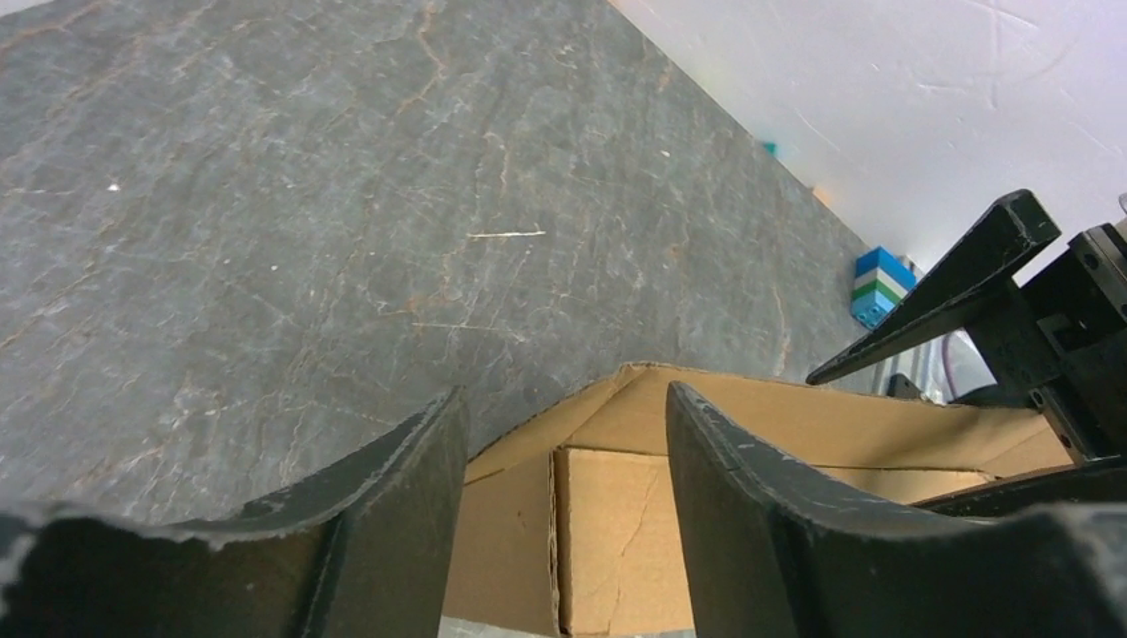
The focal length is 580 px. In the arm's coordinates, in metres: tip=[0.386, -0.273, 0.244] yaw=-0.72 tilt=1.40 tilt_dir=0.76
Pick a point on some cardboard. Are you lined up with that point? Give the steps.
Cardboard: at (565, 565)
Spot straight below the gripper: (399, 525)
Error right in the picture ≈ 0.025 m
Error up in the picture ≈ -0.036 m
Picture right, in the arm's axes = (cos(yaw), sin(yaw)) = (cos(-0.72), sin(-0.72)) = (0.752, -0.659)
Picture up, in the arm's axes = (-sin(yaw), cos(yaw)) = (0.659, 0.752)
Move = error right × picture right + error up × picture up = 0.025 × (0.752, -0.659) + (-0.036) × (0.659, 0.752) = (-0.005, -0.044) m
Target = tip + move = (0.386, -0.273) + (-0.005, -0.044) = (0.381, -0.317) m
Length of the move = √((-0.005)² + (-0.044)²) = 0.044 m
Lined up (within 0.02 m)? 0.044 ≥ 0.02, so no
